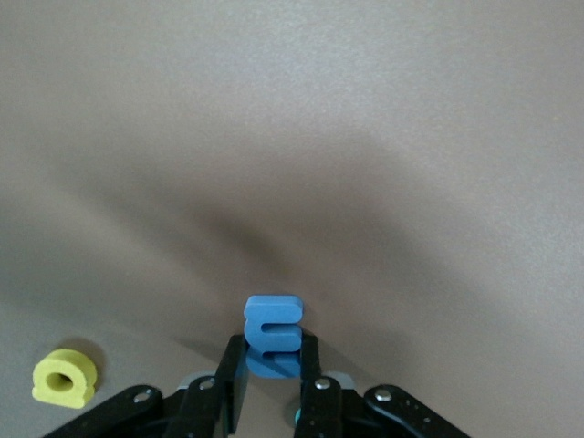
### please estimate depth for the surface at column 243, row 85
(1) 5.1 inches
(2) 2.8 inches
1

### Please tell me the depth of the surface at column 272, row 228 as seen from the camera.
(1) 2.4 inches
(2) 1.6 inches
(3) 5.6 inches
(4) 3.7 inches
3

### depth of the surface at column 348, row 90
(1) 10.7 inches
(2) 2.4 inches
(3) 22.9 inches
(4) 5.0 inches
4

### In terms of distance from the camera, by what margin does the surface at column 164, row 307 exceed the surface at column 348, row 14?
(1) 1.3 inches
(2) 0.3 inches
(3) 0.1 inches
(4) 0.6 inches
1

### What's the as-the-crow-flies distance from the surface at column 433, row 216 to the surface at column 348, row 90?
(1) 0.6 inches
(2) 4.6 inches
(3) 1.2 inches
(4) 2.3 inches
4

